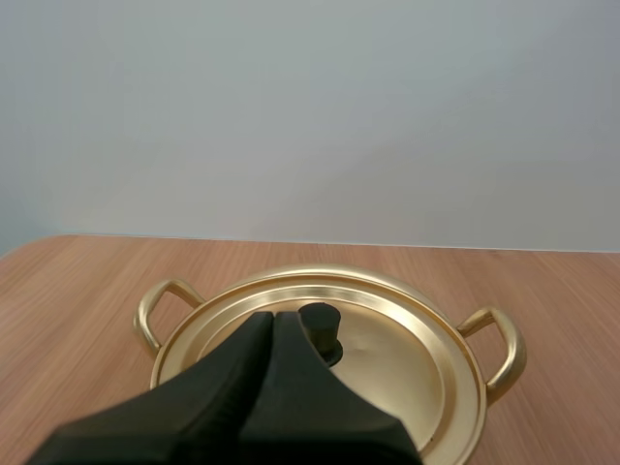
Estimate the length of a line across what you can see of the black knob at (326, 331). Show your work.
Actual span ≈ 3.4 cm
Opposite edges: (314, 303), (339, 360)
Apparent span = √((339 - 314)² + (360 - 303)²) = 62 px
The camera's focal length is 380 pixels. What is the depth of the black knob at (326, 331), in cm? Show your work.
Depth = focal length · actual span / apparent span = 380 · 3.4 / 62 = 20.8 cm
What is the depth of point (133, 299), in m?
0.35
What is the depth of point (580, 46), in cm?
33.4
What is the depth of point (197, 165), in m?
0.40
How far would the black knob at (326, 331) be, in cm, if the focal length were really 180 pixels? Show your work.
Depth = focal length · actual span / apparent span = 180 · 3.4 / 62 = 9.9 cm
